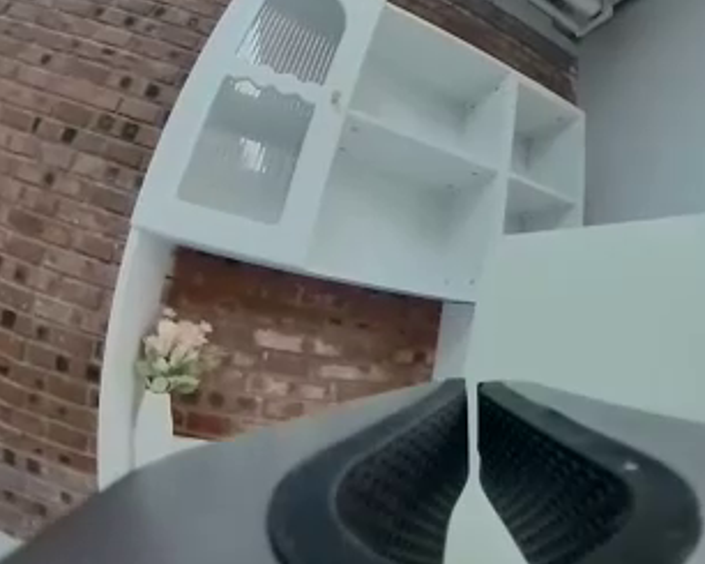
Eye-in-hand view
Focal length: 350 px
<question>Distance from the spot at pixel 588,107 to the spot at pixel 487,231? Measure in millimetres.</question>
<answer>about 1102 millimetres</answer>
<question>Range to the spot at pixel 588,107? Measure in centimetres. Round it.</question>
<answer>about 121 centimetres</answer>
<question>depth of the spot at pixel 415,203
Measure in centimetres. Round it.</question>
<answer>about 96 centimetres</answer>
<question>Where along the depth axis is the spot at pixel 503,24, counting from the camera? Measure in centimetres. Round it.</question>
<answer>about 117 centimetres</answer>
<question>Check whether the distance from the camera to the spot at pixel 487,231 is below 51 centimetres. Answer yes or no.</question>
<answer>no</answer>
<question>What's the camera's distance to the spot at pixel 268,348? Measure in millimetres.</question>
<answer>about 945 millimetres</answer>
